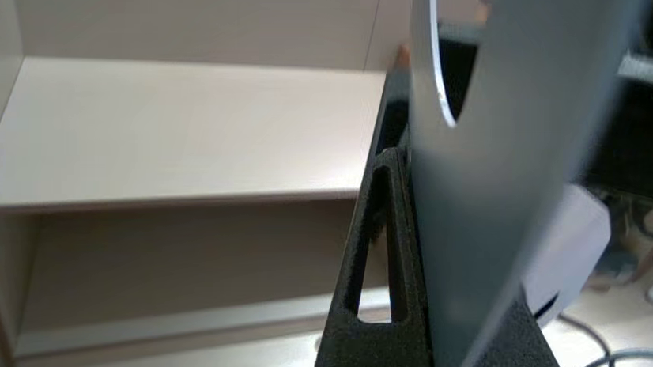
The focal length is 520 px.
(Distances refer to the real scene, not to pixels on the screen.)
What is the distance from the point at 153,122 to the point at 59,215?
1.331ft

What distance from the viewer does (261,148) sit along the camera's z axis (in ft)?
3.11

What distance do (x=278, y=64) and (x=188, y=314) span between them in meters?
0.58

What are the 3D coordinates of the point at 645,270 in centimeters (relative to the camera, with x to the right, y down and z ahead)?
(90.2, 24.4, 139.0)

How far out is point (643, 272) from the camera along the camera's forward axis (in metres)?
1.40

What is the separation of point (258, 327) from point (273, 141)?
0.38 metres

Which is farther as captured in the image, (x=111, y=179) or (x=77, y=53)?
(x=77, y=53)

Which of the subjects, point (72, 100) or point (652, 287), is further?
point (652, 287)

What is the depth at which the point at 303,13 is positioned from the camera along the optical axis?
1.14 meters

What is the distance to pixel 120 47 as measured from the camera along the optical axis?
1095 mm

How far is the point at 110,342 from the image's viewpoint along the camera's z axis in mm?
968

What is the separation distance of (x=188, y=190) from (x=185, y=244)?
38.4cm

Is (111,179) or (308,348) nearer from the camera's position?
(111,179)

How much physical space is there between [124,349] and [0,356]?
192 mm

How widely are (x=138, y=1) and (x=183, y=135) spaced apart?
0.32 metres

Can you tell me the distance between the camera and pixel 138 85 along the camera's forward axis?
41.47 inches

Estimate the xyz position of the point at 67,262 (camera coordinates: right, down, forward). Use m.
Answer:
(-0.527, 0.163, 1.093)

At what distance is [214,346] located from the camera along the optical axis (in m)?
1.05

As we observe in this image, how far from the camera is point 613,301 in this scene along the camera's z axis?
1.33 metres

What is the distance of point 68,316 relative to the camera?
1.00 metres

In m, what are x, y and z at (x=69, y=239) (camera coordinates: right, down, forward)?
(-0.546, 0.119, 1.141)
